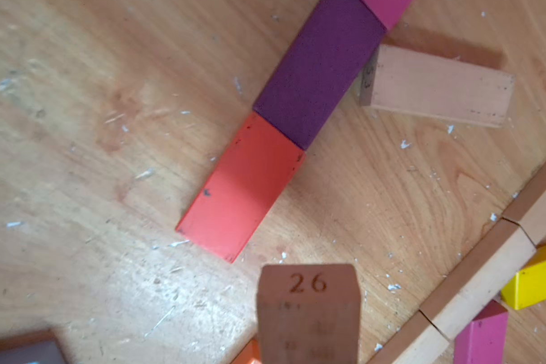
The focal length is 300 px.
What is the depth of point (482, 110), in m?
0.152
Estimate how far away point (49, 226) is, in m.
0.134
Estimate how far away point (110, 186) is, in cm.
13.5
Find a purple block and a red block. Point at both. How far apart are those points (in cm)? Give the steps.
Purple block: pixel (319, 66), depth ≈ 12.8 cm
Red block: pixel (240, 190), depth ≈ 13.5 cm
Difference across the image ≈ 6.0 cm
Depth difference = 13.5 - 12.8 = 0.7 cm
Total distance = sqrt(difference across the image^2 + depth difference^2) = sqrt(6.0^2 + 0.7^2) = 6.0 cm
